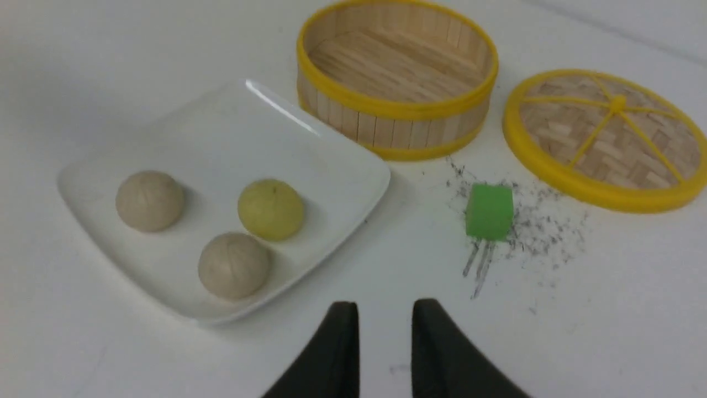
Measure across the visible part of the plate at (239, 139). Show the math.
Physical size ≈ 23.7 cm
Endpoints: (117, 268), (328, 127)
Size in pixels = √((328 − 117)² + (268 − 127)²) = 254 px
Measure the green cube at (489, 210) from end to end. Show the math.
Physical size ≈ 4.9 cm
Endpoints: (487, 240), (492, 186)
Size in pixels = √((492 − 487)² + (240 − 186)²) = 54 px
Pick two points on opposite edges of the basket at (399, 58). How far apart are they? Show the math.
Physical size ≈ 20.7 cm
Endpoints: (297, 80), (494, 80)
Size in pixels = 494 − 297 = 197 px
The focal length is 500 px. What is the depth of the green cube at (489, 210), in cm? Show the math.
Distance from the camera = focal length × physical size / size in pixels = 500 × 4.9 / 54 = 45.4 cm
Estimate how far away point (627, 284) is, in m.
0.433
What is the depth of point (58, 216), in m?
0.445
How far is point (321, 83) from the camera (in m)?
0.503
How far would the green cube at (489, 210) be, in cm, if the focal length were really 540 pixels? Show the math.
Distance from the camera = focal length × physical size / size in pixels = 540 × 4.9 / 54 = 49.0 cm
